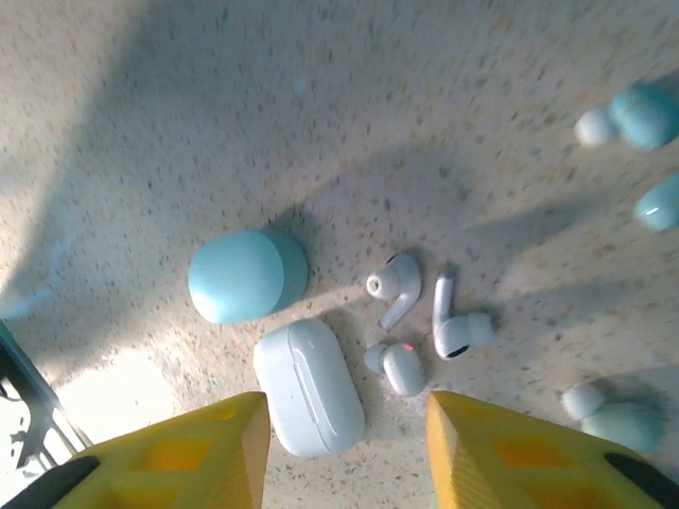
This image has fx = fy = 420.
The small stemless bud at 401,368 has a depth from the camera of 16.2 cm.
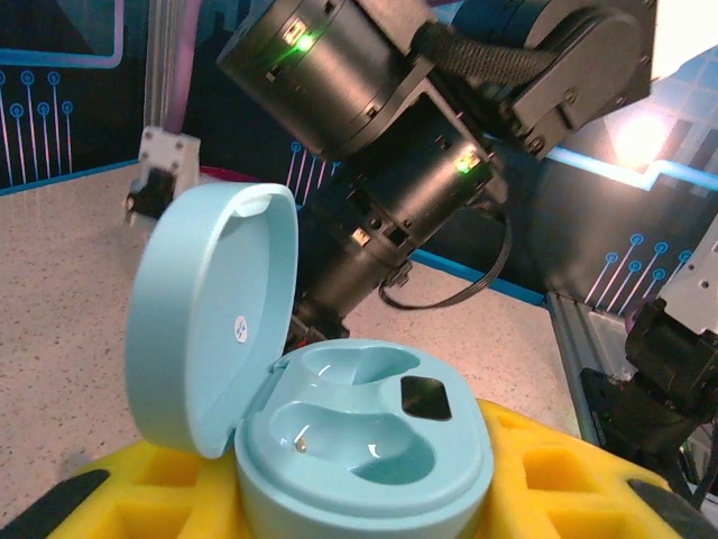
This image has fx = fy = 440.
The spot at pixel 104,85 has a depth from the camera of 65.6 cm.
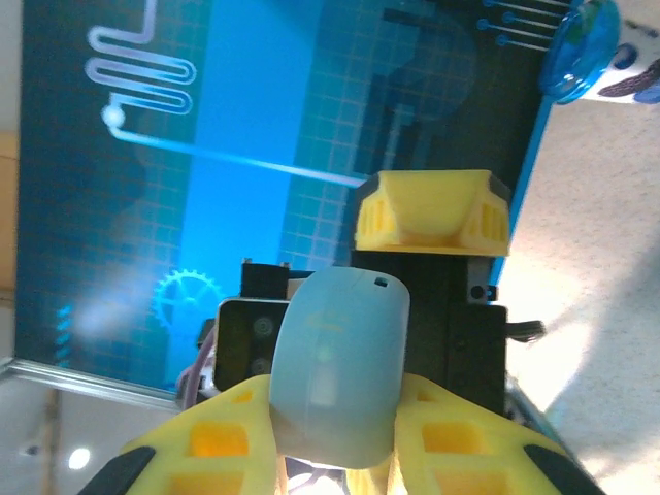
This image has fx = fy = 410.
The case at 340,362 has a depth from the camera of 7.6 cm.
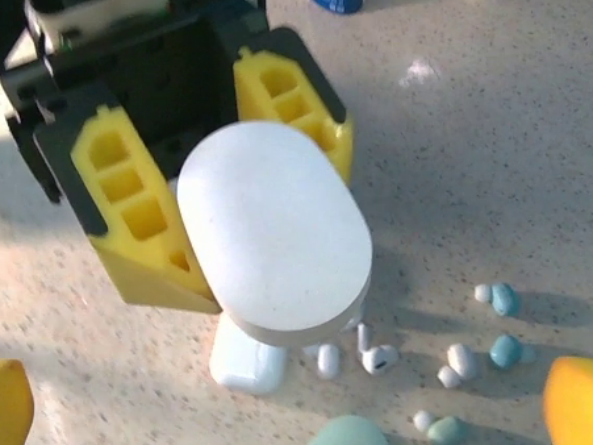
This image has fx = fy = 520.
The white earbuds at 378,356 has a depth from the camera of 31.3 cm.
